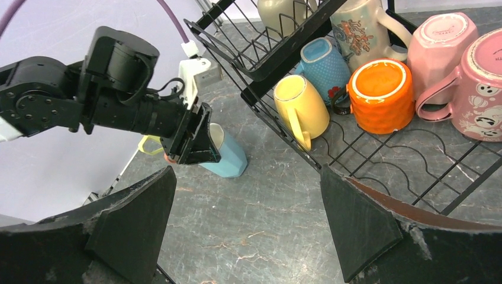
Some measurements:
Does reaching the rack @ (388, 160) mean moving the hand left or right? right
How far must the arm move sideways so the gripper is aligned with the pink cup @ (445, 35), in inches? right: 9.7
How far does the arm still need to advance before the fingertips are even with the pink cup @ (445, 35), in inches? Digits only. 8.8
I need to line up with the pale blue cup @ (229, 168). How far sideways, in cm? left: 3.8
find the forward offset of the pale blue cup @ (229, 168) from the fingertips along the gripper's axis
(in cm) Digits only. 19.3
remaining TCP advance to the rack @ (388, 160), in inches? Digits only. 6.0
